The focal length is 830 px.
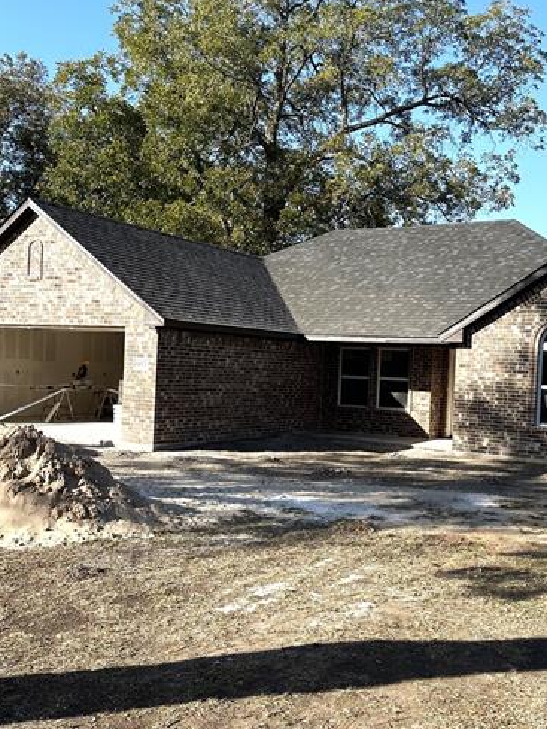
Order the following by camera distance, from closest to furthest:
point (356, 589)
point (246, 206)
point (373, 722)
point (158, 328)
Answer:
point (373, 722) < point (356, 589) < point (158, 328) < point (246, 206)

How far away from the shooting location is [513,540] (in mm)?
9311

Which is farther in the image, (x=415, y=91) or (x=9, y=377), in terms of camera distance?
(x=415, y=91)

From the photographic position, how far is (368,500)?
39.1 feet

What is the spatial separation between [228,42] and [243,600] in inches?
1330

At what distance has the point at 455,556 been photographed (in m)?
8.38

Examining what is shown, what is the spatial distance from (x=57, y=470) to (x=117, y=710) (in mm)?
5423

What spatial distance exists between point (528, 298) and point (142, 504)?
403 inches

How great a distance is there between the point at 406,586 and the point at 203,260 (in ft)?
54.9

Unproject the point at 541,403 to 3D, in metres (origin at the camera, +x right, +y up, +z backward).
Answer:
(5.60, -0.81, -16.93)

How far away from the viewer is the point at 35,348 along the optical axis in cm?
2514

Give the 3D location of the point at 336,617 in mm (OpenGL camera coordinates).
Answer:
(481, -1940, -6295)

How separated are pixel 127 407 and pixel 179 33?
26182 millimetres

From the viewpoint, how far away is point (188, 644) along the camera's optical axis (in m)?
5.71

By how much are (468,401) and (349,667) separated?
13.2m

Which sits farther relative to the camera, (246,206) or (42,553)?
(246,206)

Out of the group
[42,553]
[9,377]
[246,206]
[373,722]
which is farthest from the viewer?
[246,206]

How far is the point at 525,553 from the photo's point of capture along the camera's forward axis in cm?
861

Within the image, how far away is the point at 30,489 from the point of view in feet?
31.2

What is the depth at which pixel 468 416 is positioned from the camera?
58.6 ft

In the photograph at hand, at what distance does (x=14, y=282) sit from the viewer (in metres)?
21.0

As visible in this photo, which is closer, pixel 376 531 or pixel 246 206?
pixel 376 531

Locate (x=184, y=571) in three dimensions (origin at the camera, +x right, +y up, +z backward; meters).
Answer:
(-0.82, -1.91, -7.69)
